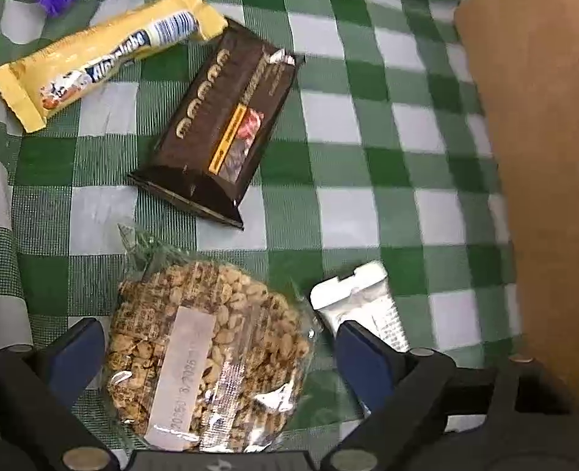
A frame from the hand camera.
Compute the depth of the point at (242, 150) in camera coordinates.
The camera is 20.7 centimetres from the point at (242, 150).

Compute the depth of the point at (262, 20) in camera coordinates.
The camera is 25.0 centimetres from the point at (262, 20).

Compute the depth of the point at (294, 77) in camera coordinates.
The camera is 24.7 centimetres from the point at (294, 77).

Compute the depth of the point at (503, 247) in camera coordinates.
The camera is 26.8 centimetres from the point at (503, 247).

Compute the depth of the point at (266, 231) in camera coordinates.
The camera is 21.6 centimetres from the point at (266, 231).

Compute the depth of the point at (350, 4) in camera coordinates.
The camera is 27.9 centimetres from the point at (350, 4).

